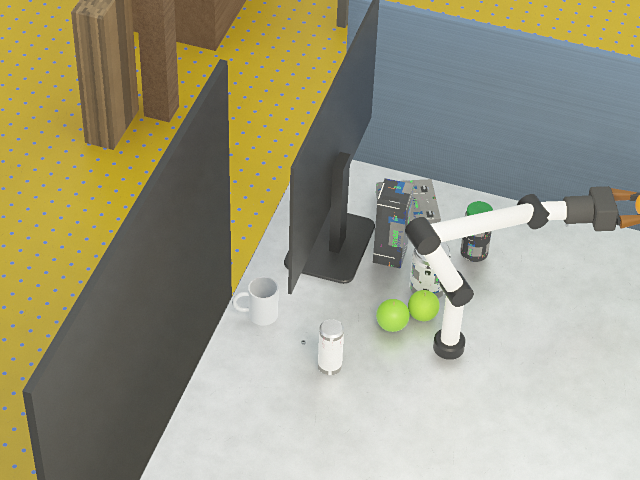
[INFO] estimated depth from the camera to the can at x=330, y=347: 3.43 m
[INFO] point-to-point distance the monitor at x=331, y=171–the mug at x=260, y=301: 0.33 m
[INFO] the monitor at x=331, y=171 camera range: 3.57 m
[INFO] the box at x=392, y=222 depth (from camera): 3.63 m
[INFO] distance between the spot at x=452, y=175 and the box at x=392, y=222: 0.81 m
